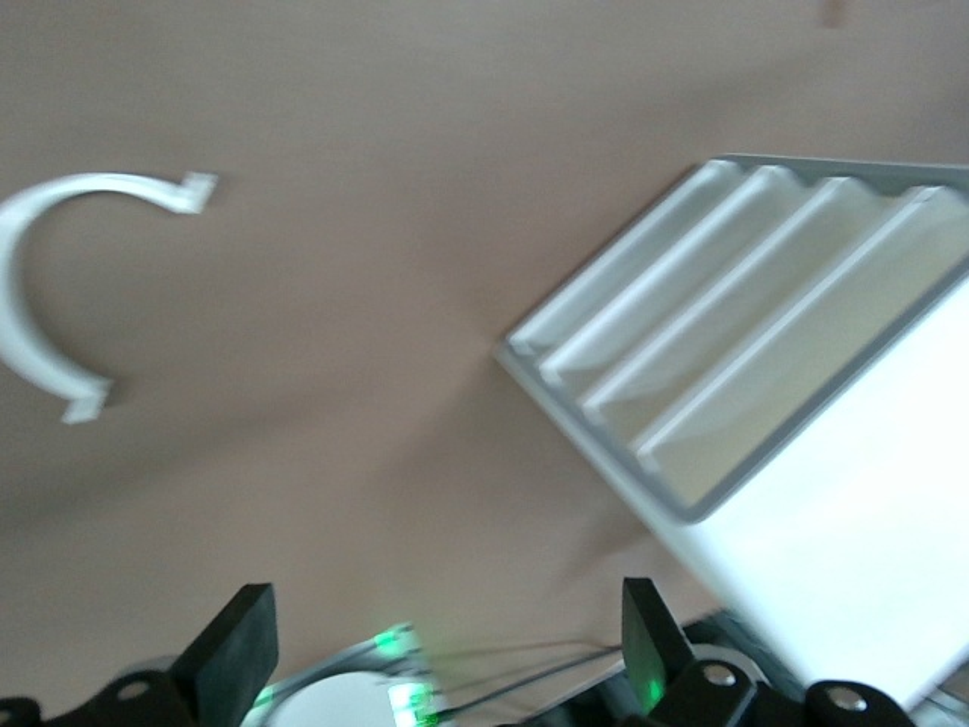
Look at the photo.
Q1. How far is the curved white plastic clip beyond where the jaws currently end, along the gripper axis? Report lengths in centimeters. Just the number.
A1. 23.5

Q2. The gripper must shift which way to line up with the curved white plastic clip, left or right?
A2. left

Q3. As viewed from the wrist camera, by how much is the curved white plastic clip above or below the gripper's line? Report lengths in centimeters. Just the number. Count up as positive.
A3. 5.4

